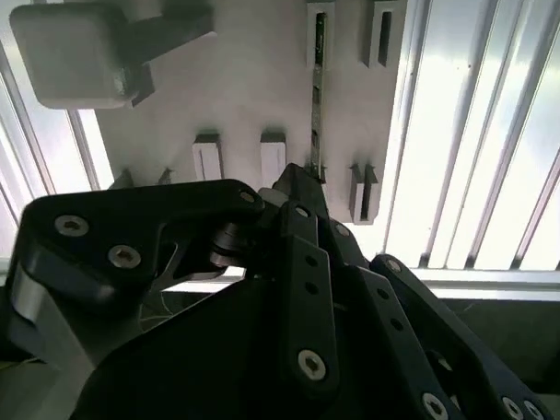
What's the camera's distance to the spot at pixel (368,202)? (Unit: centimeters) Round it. About 26 cm from the camera.
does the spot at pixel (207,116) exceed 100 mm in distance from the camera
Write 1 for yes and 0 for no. 1
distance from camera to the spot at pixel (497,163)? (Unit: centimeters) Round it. Roughly 27 cm from the viewpoint.
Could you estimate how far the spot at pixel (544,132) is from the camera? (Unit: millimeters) Looks like 257 mm.
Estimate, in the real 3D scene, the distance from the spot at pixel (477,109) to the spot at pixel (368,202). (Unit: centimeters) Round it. Around 10 cm.
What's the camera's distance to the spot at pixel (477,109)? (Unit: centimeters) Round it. The spot at pixel (477,109) sits about 25 cm away.
